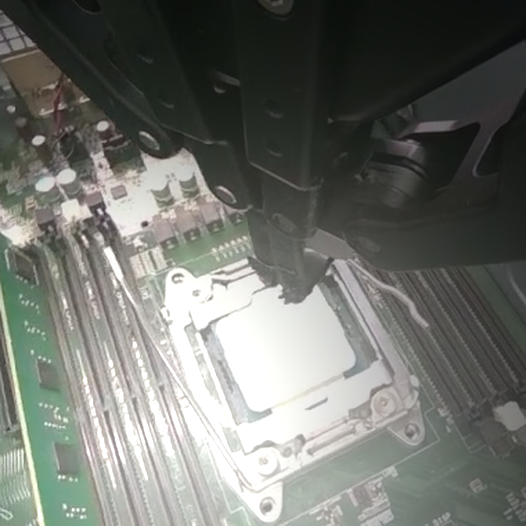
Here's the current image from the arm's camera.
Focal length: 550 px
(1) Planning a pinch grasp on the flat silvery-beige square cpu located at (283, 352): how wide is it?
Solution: 43 millimetres.
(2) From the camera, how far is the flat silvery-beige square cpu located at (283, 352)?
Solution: 203 millimetres.
